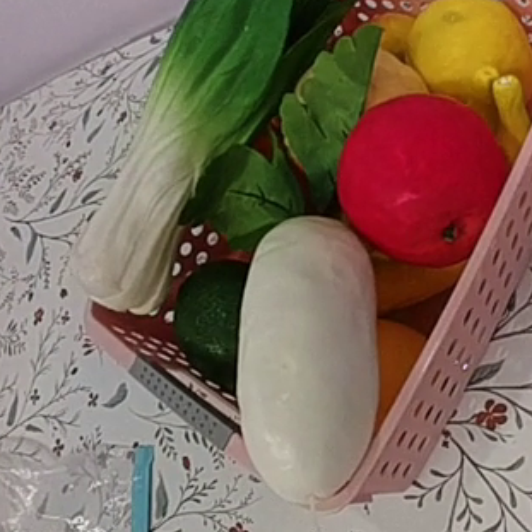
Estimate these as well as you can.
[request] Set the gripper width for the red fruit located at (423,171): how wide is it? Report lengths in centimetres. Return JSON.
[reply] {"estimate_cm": 6.8}
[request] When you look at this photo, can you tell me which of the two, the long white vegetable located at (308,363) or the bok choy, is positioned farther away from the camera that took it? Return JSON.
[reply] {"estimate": "bok choy"}
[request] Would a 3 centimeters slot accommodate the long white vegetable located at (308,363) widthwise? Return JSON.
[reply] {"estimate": false}
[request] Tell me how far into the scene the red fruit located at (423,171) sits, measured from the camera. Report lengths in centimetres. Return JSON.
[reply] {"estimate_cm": 22.6}
